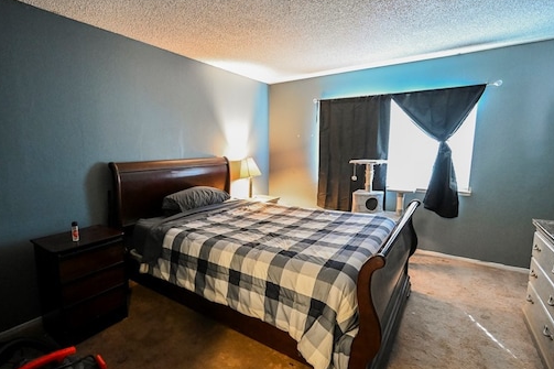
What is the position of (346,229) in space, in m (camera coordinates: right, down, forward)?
(0.57, 0.39, 2.43)

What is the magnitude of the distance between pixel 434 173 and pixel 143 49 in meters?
3.63

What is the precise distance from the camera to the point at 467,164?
361 cm

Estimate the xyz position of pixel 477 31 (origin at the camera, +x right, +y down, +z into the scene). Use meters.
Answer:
(1.87, -1.45, 2.86)

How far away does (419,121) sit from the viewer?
12.2 feet

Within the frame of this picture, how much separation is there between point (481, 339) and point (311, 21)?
9.28 ft

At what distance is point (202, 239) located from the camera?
2.07 meters

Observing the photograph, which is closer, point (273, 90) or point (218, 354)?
point (218, 354)

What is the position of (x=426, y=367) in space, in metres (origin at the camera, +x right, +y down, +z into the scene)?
(0.94, 1.17, 1.88)

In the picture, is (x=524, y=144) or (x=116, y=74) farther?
(x=524, y=144)

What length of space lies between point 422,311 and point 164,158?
2.93 metres

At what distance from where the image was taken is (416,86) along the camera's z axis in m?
3.75

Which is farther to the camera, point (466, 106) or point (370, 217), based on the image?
point (466, 106)

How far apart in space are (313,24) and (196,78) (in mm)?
1564

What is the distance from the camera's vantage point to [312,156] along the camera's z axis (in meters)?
4.54

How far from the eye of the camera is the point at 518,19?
2.61 meters

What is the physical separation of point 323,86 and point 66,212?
3692mm

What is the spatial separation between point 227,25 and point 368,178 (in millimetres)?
2496

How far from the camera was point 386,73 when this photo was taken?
12.8 ft

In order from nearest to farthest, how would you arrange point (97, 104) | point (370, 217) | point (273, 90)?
point (97, 104) → point (370, 217) → point (273, 90)

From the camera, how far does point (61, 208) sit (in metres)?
2.15

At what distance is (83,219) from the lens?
231 cm

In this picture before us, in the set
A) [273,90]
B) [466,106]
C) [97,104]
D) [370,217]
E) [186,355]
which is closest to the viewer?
[186,355]
